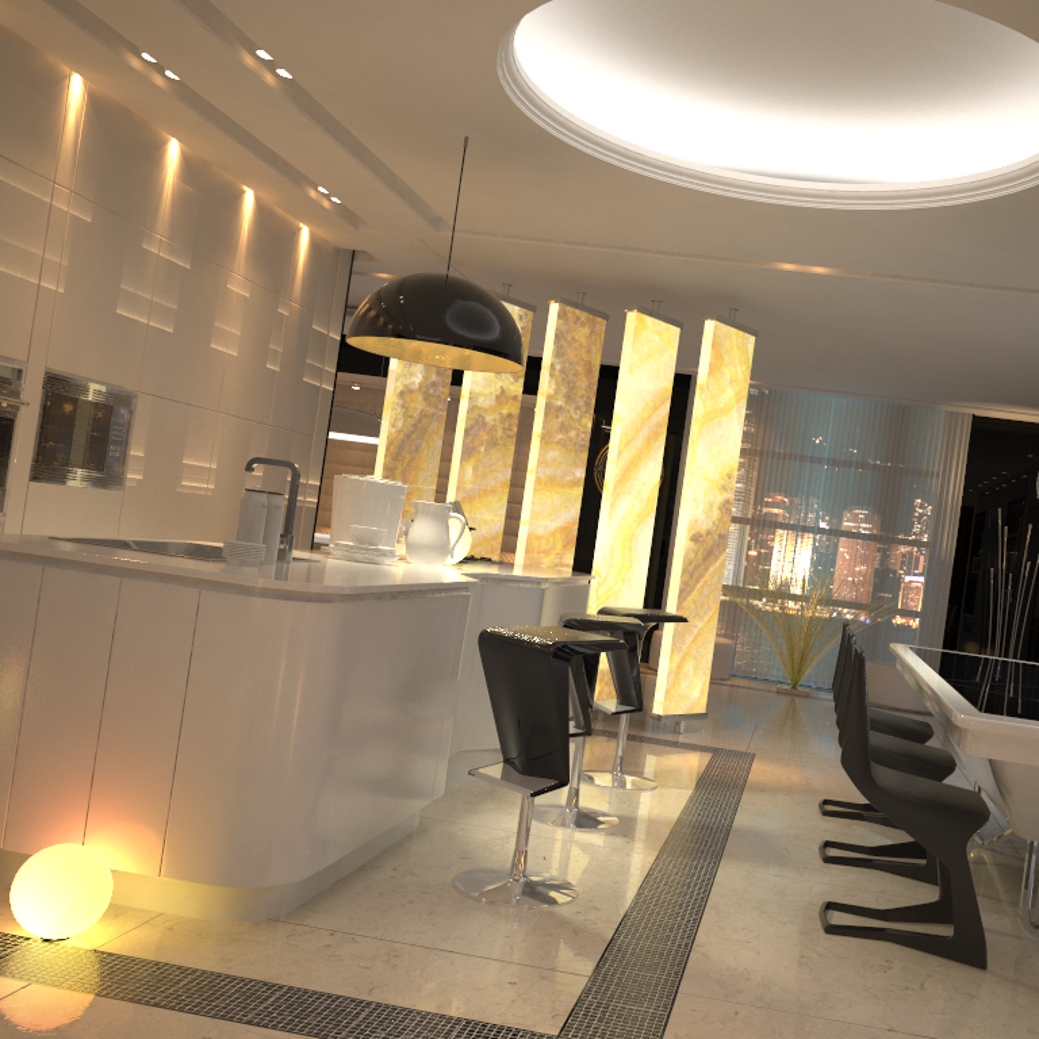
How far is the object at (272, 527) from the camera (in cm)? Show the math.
Endpoints: (275, 492), (270, 564)
True size ≈ 20.9 cm
Size in pixels = √((275 - 270)² + (564 - 492)²) = 72 px
Focal length ≈ 1200 px
Distance from the camera = focal length × true size / size in pixels = 1200 × 20.9 / 72 = 348.3 cm
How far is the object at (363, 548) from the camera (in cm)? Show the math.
Endpoints: (331, 545), (396, 550)
True size ≈ 24.3 cm
Size in pixels = √((396 - 331)² + (550 - 545)²) = 65 px
Distance from the camera = focal length × true size / size in pixels = 1200 × 24.3 / 65 = 448.6 cm
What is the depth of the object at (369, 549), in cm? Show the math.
Endpoints: (330, 545), (397, 549)
True size ≈ 24.7 cm
Size in pixels = √((397 - 330)² + (549 - 545)²) = 67 px
Distance from the camera = focal length × true size / size in pixels = 1200 × 24.7 / 67 = 442.4 cm
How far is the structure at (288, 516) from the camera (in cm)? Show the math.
Endpoints: (250, 459), (290, 561)
True size ≈ 33.3 cm
Size in pixels = √((290 - 250)² + (561 - 459)²) = 110 px
Distance from the camera = focal length × true size / size in pixels = 1200 × 33.3 / 110 = 363.3 cm
